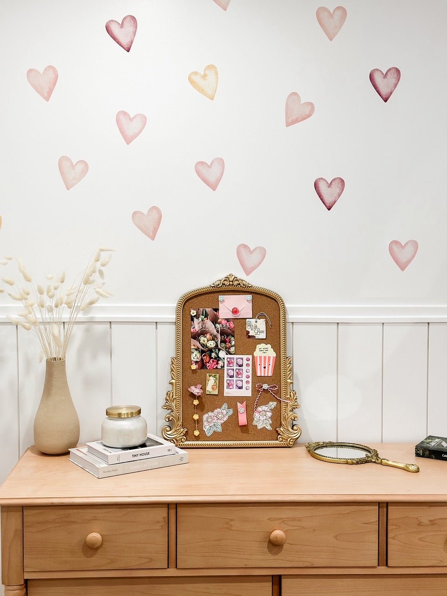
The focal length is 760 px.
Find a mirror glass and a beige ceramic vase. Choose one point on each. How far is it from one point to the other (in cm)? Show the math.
Mirror glass: at (342, 451), depth ≈ 181.1 cm
Beige ceramic vase: at (55, 413), depth ≈ 179.6 cm
Gap in the image plane ≈ 68.2 cm
Depth gap = 181.1 − 179.6 = 1.5 cm
Total distance = √(gap in the image plane² + depth gap²) = √(68.2² + 1.5²) = 68.2 cm
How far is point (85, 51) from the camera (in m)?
1.899
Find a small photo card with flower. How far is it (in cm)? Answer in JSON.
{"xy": [210, 339], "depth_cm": 189.3}
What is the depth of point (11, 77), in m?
1.893
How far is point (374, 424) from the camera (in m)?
1.946
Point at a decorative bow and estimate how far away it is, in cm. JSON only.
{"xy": [270, 389], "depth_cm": 188.6}
